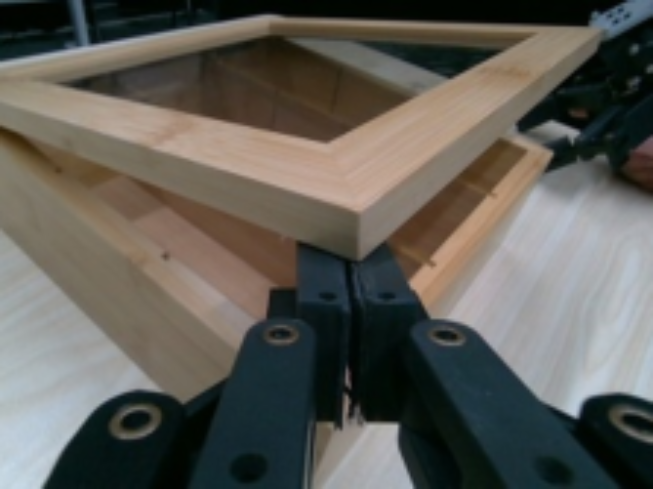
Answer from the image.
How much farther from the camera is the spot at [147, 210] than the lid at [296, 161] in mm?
171 millimetres.

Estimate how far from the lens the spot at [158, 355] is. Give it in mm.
171 millimetres.

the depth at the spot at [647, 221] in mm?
375 millimetres.

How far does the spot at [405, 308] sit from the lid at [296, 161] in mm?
43 millimetres.

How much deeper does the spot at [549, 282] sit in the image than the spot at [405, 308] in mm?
216 millimetres.

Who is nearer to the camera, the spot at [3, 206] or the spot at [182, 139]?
The spot at [182, 139].

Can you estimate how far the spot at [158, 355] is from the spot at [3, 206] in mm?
129 millimetres.

